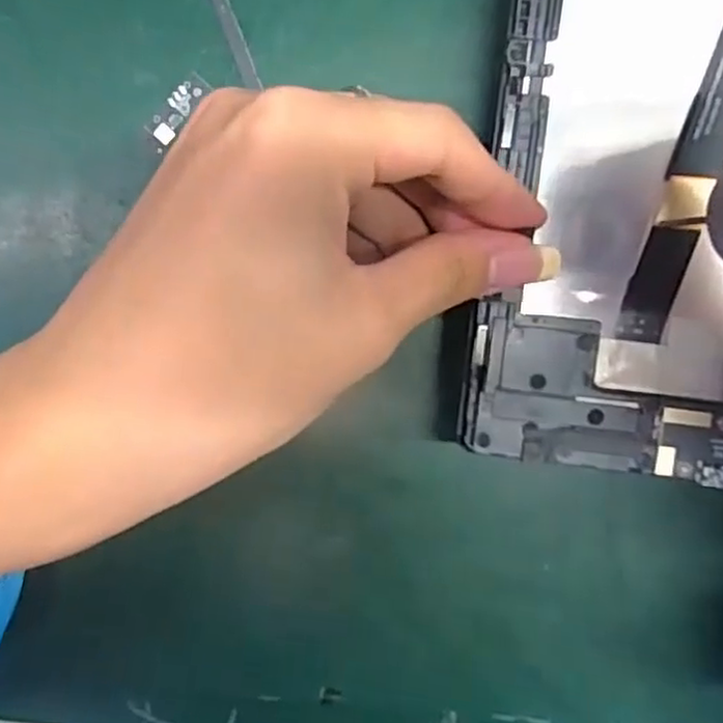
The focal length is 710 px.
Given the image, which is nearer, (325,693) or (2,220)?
(2,220)

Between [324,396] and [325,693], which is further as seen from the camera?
[325,693]

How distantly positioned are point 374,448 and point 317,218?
0.122 m

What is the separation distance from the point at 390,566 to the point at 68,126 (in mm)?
195

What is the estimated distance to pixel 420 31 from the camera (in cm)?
23.7

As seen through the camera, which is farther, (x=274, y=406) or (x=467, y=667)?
(x=467, y=667)

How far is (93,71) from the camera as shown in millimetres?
232

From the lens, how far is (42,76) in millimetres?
232

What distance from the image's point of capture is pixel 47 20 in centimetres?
23.0

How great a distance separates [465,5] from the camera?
234 mm

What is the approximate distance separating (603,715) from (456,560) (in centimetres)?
7.4

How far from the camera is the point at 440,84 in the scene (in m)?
0.240

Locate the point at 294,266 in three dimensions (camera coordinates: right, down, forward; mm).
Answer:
(-16, -22, 158)

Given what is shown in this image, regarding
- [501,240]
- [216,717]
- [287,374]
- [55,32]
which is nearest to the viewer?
[287,374]

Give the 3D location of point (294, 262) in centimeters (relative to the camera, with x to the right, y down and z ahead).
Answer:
(-1.6, -2.2, 15.8)

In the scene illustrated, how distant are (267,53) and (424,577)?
192mm

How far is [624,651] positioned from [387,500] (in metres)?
0.097

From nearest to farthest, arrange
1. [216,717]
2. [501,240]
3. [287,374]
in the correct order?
[287,374] < [501,240] < [216,717]

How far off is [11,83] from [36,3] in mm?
29

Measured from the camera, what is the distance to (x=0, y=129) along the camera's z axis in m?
0.233

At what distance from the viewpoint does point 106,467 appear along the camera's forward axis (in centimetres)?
15.7

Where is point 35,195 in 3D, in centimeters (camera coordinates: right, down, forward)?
(-11.6, -5.9, 23.8)

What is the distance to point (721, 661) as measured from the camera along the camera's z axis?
27.1cm
